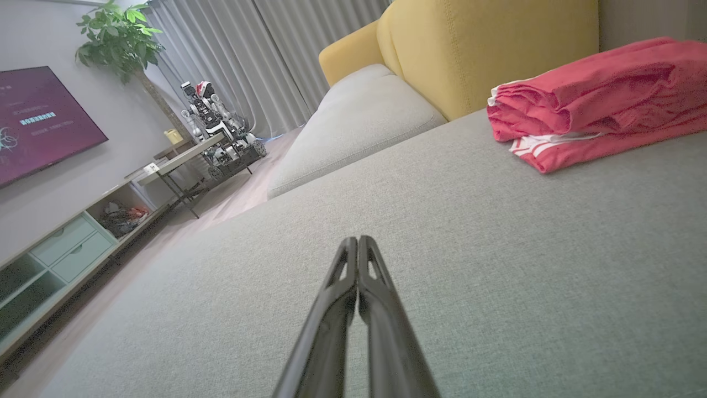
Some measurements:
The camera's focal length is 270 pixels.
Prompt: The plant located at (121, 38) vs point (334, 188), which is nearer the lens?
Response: point (334, 188)

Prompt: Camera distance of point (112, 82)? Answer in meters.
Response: ~2.76 meters

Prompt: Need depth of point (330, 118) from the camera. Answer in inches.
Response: ~42 inches

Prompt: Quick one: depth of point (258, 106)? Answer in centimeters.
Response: ~372 centimeters

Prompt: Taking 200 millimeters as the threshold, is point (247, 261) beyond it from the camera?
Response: yes

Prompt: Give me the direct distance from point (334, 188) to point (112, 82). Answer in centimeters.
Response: ~359 centimeters

